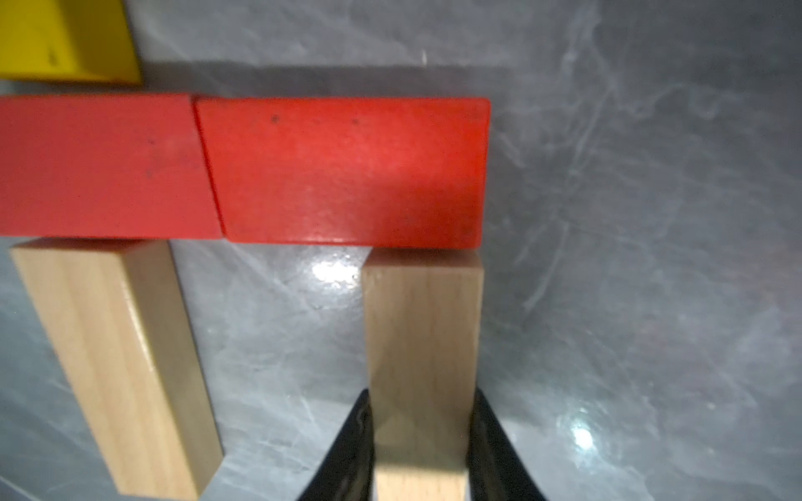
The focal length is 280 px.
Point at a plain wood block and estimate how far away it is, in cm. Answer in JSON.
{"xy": [421, 287], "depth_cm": 6.6}
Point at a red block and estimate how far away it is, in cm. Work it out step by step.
Position in the image: (327, 171)
Edges: (211, 173), (485, 173)
Apparent span = 485 - 211 = 274 px
True span ~ 5.9 cm
Distance = focal length * true span / apparent span = 280 * 5.9 / 274 = 6.0 cm
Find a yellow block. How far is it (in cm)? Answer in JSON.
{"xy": [90, 51], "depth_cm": 5.8}
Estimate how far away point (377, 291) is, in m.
0.07
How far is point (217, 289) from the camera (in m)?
0.09
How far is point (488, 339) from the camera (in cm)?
8.8
